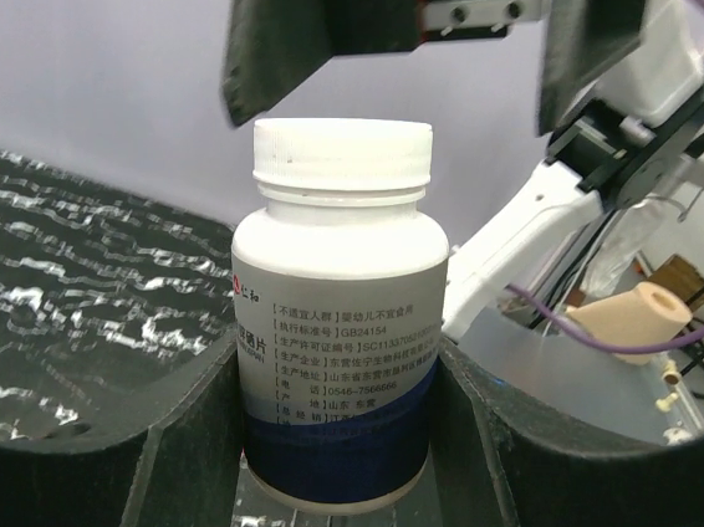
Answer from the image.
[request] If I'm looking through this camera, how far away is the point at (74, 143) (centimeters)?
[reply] 74.6 centimeters.
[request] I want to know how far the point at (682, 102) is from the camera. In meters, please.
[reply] 0.411 meters.
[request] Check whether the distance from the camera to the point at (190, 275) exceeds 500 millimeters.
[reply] Yes.
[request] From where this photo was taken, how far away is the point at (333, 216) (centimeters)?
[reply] 9.7 centimeters.
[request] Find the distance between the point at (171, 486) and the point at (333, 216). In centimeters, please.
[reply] 5.6 centimeters.
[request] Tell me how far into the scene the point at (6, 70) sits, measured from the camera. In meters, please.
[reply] 0.694 meters.
